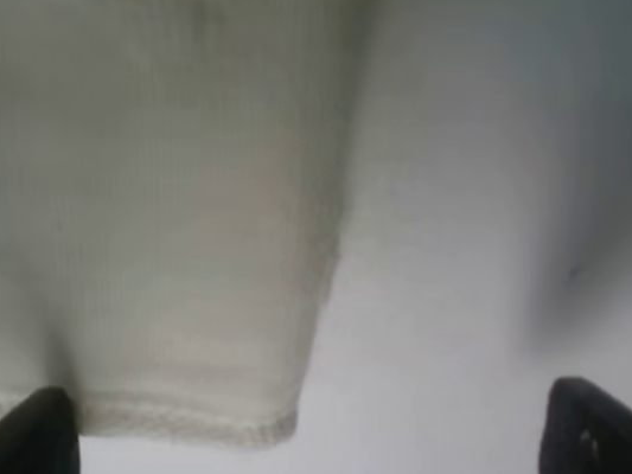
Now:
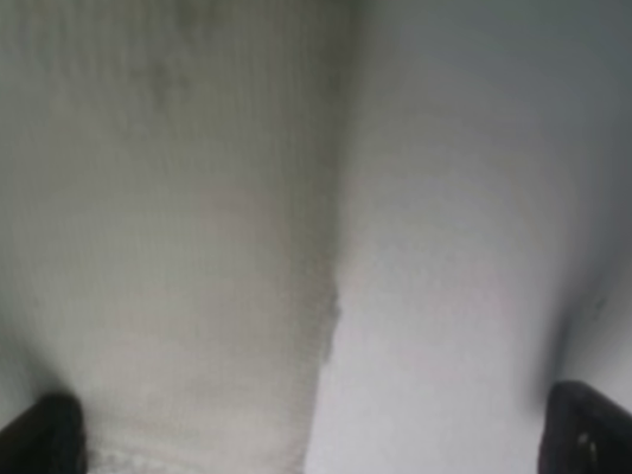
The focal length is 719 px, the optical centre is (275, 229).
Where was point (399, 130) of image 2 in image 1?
[435, 46]
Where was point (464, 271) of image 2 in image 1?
[480, 187]
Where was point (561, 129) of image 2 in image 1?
[579, 59]
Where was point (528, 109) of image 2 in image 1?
[551, 37]
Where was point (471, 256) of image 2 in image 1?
[488, 173]
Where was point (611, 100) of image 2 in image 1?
[625, 36]
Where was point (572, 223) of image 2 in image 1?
[581, 150]
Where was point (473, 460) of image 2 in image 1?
[470, 376]
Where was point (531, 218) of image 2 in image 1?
[545, 141]
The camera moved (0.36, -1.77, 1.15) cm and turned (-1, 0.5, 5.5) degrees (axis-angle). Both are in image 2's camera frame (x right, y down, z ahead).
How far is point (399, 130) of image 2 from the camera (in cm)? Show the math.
In image 1: (435, 46)
Lens distortion: small
Corrected for the turn = (435, 46) rotated by (1, -0.5, -5.5) degrees = (410, 19)
Disparity in y = 19 - 130 = -111 px
Pixels from centre = 19 - 229 = -210 px
Depth = (focal length * move down - pixels from centre * move ahead) / disparity = (719 * (-1.77) - (-210) * 1.15) / (-111) = (-1272.63 - (-241.5)) / (-111) = -1031.13 / (-111) = 9.3 cm
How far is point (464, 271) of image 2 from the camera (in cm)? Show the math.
In image 1: (480, 187)
Lens distortion: small
Corrected for the turn = (480, 187) rotated by (1, -0.5, -5.5) degrees = (468, 155)
Disparity in y = 155 - 271 = -116 px
Pixels from centre = 155 - 229 = -74 px
Depth = (focal length * move down - pixels from centre * move ahead) / disparity = (719 * (-1.77) - (-74) * 1.15) / (-116) = (-1272.63 - (-85.1)) / (-116) = -1187.53 / (-116) = 10.2 cm
